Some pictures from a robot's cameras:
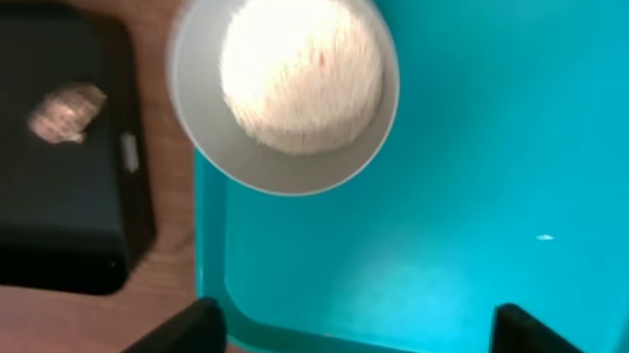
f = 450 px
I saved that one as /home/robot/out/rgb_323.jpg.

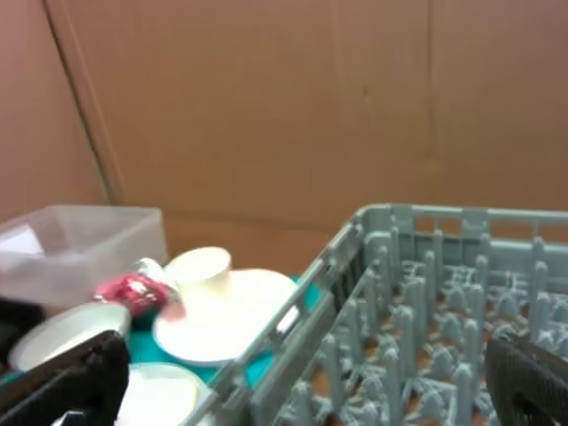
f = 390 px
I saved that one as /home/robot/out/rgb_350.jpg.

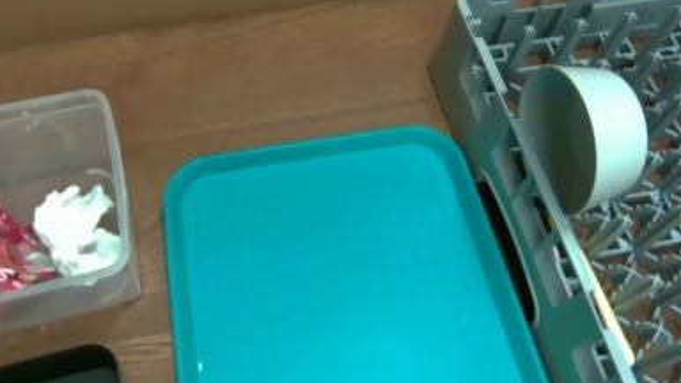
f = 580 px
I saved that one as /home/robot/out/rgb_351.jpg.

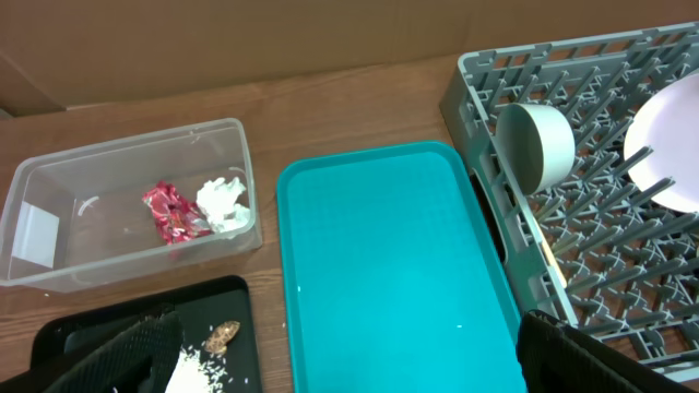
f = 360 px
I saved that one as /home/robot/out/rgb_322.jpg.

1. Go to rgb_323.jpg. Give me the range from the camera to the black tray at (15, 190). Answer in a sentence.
Seen from the camera, the black tray at (15, 190) lies at a depth of 0.348 meters.
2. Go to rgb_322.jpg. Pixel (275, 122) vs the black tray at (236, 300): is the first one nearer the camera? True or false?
False.
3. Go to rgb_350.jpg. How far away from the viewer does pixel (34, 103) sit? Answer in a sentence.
The range from the camera to pixel (34, 103) is 0.970 meters.
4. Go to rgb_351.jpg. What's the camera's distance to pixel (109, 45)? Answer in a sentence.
The range from the camera to pixel (109, 45) is 0.665 meters.
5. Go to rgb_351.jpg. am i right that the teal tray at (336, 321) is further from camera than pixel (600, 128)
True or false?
True.
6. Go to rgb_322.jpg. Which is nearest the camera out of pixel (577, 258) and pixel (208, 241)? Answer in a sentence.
Of pixel (577, 258) and pixel (208, 241), the lower depth value goes to pixel (208, 241).
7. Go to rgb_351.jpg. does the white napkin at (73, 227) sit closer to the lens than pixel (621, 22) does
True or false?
True.
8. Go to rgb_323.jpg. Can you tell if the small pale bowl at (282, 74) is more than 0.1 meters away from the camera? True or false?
True.
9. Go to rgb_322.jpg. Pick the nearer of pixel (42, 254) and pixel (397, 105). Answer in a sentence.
Checking pixel (42, 254) against pixel (397, 105), the one with less depth is pixel (42, 254).
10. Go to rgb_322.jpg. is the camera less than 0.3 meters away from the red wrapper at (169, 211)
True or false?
False.
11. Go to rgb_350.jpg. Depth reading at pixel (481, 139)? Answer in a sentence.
The distance from the camera to pixel (481, 139) is 0.543 meters.
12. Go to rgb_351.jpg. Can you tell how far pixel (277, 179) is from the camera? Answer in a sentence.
Looking through the camera, pixel (277, 179) is about 0.582 meters away.
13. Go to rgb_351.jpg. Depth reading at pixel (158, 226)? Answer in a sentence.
The distance from the camera to pixel (158, 226) comes out to 0.551 meters.
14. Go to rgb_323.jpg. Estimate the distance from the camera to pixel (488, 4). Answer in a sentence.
The z-distance from the camera to pixel (488, 4) is 0.228 meters.
